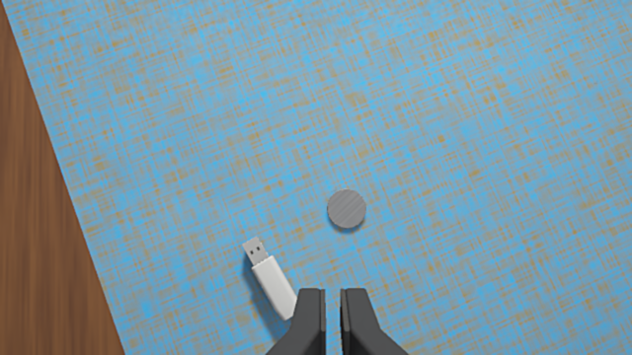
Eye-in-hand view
### If the jaws kept going straight ahead, would they pass within 50mm of the plug near <271, 279>?
yep

### Are the jaws nearer the coin near <346, 208> or point <165, 141>? Reply in plain English.
The coin near <346, 208>, it's closer.

### Left or right of the gripper: point <431, 152>? Reply in plain English.
Point <431, 152>? right.

### How far vertically does point <339, 97> sit from the gripper's forward line, in the gripper's own frame? Reply in plain English.
Point <339, 97> is 64mm up.

### Point <339, 97>, left or right of the fingertips, and how much? Reply in plain English.
About 6mm right, I think.

### What forward advance puts the fingertips level with the plug near <271, 279>? Reply in plain English.
Looks like 51mm.

### What is the remaining forward travel for the fingers to reach point <431, 152>? Reply in plain English.
Roughly 91mm.

